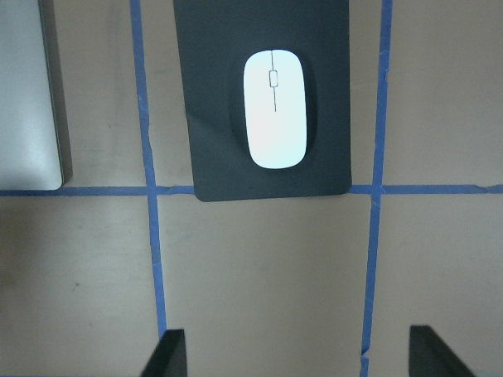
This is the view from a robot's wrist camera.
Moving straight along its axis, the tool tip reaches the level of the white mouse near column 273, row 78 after 0.219 meters.
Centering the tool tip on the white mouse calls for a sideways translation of 0.006 meters left.
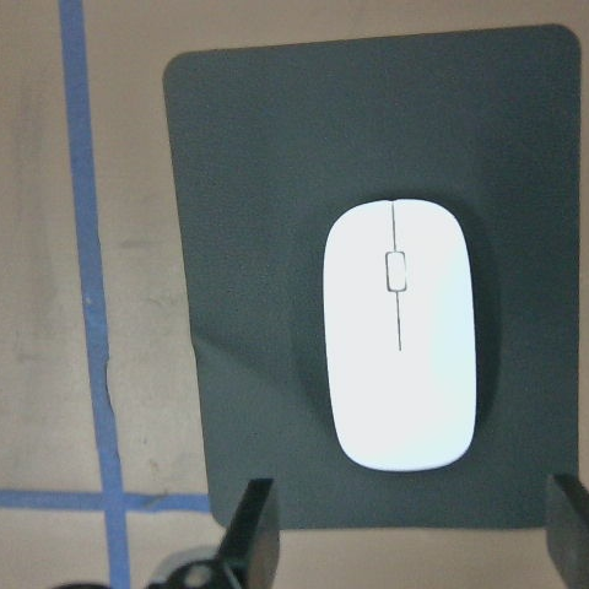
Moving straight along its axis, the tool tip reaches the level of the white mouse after 0.066 meters.
